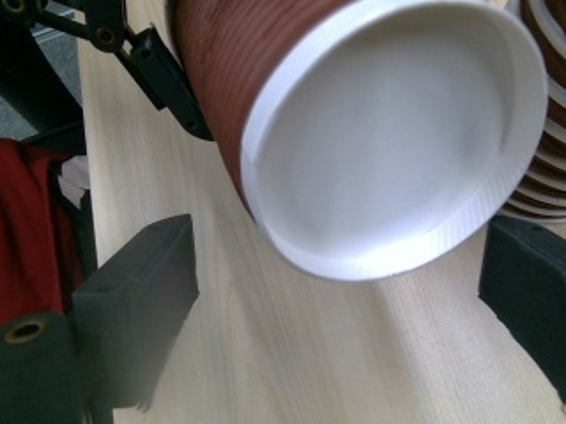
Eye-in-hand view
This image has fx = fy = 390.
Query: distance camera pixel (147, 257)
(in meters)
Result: Maybe 0.075 meters.
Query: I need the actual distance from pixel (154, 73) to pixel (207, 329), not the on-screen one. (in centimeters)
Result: About 12.3 centimeters, straight-line.
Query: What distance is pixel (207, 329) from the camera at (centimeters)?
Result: Roughly 19.1 centimeters from the viewpoint.
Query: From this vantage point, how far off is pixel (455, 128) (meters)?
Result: Its depth is about 0.078 meters.
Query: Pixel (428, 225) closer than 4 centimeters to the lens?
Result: No
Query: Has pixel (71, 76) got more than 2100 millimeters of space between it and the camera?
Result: No
